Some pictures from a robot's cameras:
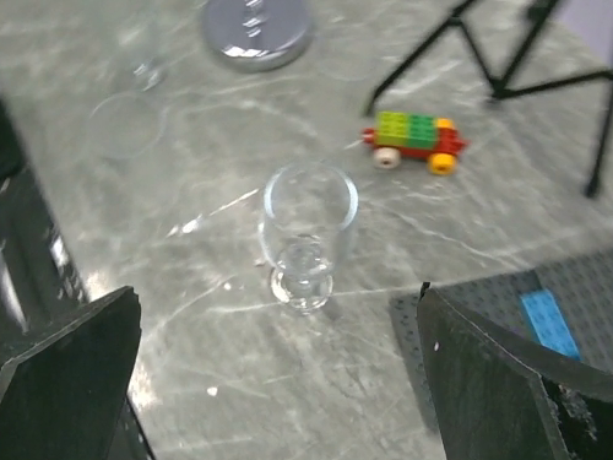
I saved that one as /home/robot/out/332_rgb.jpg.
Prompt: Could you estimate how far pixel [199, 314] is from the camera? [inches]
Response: 19.5 inches

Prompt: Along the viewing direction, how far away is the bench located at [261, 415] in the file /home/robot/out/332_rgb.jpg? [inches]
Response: 18.1 inches

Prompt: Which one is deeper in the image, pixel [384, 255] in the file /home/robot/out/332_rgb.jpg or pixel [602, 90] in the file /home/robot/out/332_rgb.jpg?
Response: pixel [602, 90] in the file /home/robot/out/332_rgb.jpg

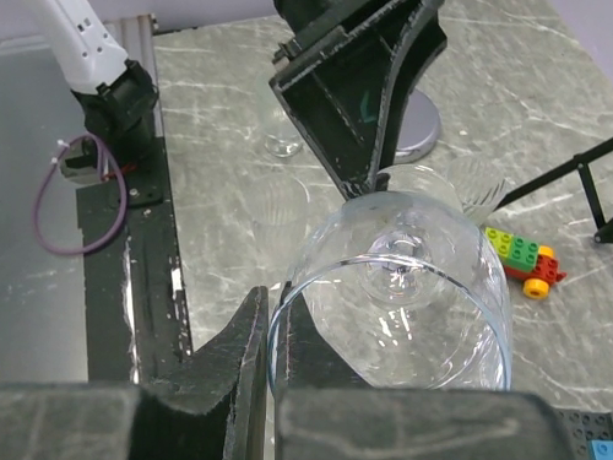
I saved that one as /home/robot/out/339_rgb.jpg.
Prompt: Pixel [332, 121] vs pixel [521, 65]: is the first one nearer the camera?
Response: yes

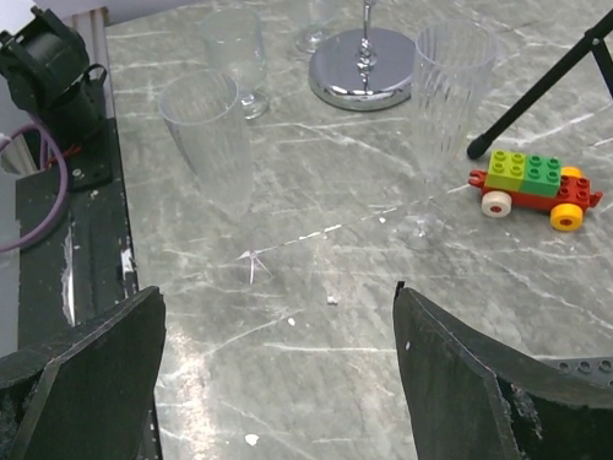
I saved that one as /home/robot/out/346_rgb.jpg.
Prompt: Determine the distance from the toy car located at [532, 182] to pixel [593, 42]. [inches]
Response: 4.9 inches

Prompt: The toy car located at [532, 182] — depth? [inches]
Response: 17.8 inches

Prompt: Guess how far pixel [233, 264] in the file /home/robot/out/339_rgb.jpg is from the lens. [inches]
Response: 23.9 inches

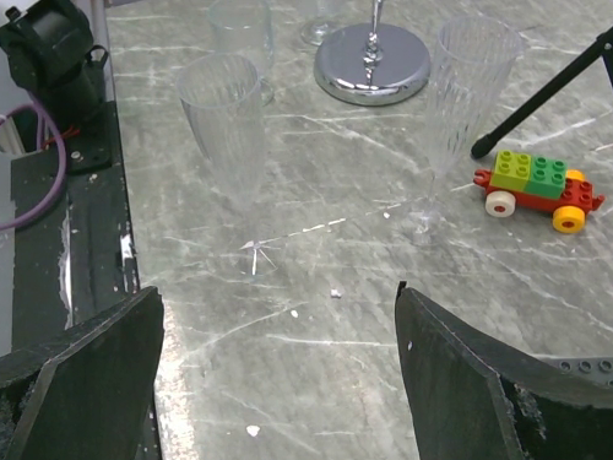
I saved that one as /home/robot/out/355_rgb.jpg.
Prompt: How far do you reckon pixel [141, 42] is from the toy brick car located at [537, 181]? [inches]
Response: 21.9 inches

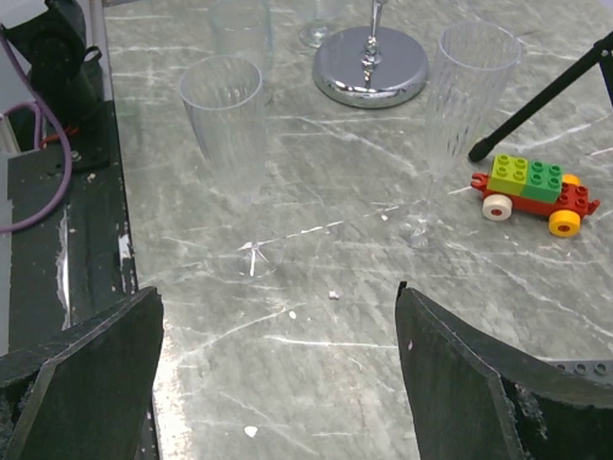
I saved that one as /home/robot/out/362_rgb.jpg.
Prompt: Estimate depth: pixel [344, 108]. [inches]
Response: 23.4 inches

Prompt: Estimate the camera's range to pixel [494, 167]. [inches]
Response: 18.7 inches

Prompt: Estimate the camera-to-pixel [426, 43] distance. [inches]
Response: 26.3 inches

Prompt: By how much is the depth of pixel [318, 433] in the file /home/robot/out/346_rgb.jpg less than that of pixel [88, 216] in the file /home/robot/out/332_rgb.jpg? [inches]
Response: 6.0 inches

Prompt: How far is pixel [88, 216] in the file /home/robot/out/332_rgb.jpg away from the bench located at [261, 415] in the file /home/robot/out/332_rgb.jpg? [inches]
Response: 11.4 inches

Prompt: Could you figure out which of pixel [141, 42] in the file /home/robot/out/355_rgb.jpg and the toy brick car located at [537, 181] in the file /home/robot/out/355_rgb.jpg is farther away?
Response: pixel [141, 42] in the file /home/robot/out/355_rgb.jpg

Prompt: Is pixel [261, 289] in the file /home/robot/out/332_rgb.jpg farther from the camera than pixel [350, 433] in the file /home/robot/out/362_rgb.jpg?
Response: yes

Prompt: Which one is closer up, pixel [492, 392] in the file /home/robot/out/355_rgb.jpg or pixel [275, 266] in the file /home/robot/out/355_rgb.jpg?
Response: pixel [492, 392] in the file /home/robot/out/355_rgb.jpg

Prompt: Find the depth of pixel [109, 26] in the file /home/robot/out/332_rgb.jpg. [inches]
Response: 25.2 inches

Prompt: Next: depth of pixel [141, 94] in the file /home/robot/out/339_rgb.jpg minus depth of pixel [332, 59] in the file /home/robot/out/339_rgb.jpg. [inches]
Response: 13.1 inches

